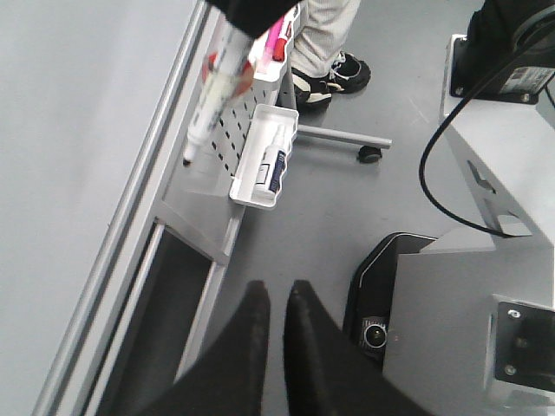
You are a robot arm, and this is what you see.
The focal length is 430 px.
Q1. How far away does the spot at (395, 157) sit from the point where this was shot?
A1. roughly 1254 mm

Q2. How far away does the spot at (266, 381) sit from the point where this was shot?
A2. roughly 69 mm

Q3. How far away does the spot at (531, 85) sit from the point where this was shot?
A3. roughly 463 mm

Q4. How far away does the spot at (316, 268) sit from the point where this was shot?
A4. roughly 1168 mm

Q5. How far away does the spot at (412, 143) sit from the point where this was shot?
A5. roughly 1264 mm

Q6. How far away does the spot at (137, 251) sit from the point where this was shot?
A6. roughly 440 mm

